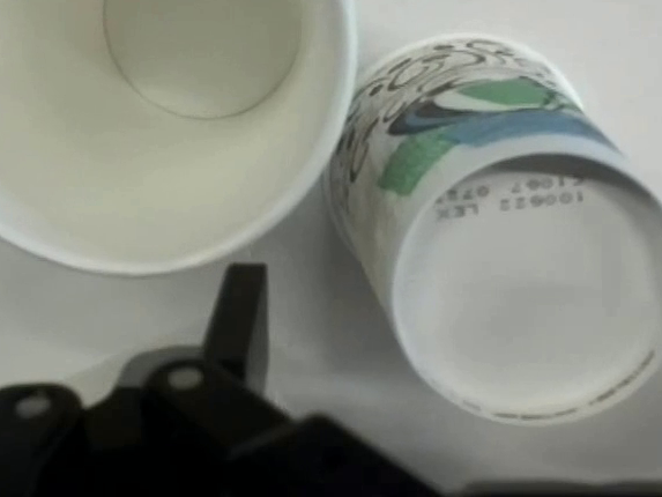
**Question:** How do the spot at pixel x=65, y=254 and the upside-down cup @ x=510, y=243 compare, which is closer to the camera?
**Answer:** The spot at pixel x=65, y=254.

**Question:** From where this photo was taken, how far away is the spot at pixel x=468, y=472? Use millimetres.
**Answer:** 318 mm.

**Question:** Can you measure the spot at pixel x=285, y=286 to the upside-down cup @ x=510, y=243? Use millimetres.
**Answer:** 124 mm.

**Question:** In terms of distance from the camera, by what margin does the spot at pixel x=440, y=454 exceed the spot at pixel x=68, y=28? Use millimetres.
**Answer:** 81 mm.

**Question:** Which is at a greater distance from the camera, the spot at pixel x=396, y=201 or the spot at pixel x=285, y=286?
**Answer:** The spot at pixel x=285, y=286.

